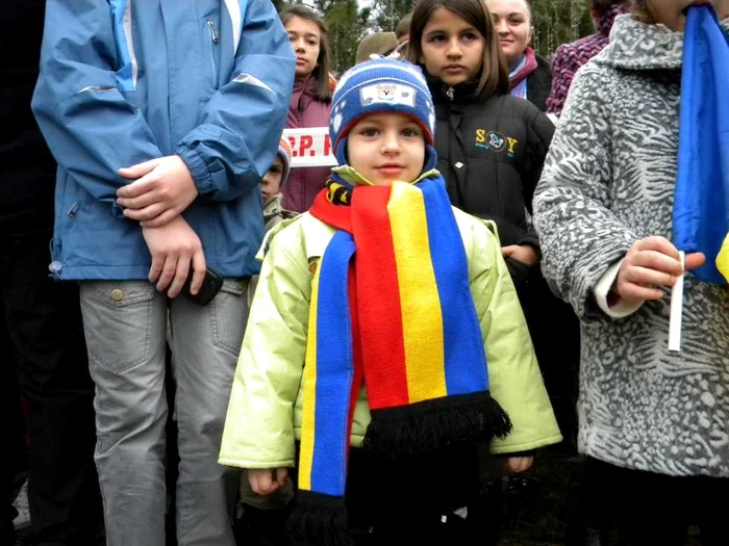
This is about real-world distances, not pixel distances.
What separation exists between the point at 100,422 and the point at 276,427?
0.57 m

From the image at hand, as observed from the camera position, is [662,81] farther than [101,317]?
No

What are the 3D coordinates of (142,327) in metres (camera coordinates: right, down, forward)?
(-0.61, 0.15, 2.36)

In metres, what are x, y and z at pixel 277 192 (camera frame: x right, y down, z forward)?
(-0.37, -0.34, 3.63)

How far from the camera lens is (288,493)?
8.30 feet

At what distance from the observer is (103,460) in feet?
7.80

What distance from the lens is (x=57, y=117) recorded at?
2270 mm

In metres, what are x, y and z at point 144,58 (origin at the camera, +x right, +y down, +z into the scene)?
(-0.60, -0.59, 2.36)

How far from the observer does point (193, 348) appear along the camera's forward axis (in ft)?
7.97

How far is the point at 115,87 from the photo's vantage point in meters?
2.29

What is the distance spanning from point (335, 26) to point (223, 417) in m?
9.43

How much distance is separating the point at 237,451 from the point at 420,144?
0.97 metres

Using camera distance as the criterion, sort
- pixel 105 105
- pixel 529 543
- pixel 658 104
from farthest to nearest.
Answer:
pixel 529 543, pixel 105 105, pixel 658 104

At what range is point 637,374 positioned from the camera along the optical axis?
1.90 metres

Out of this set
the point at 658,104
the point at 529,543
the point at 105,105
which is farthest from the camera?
the point at 529,543

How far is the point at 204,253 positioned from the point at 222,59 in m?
0.55

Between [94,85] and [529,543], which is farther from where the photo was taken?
[529,543]

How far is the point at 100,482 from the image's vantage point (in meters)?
2.41

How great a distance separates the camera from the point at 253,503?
2500 mm

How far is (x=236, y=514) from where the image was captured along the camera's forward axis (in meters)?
2.51

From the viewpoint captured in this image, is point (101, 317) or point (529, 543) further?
point (529, 543)

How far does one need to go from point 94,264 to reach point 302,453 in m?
0.76

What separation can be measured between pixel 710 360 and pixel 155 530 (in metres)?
1.52
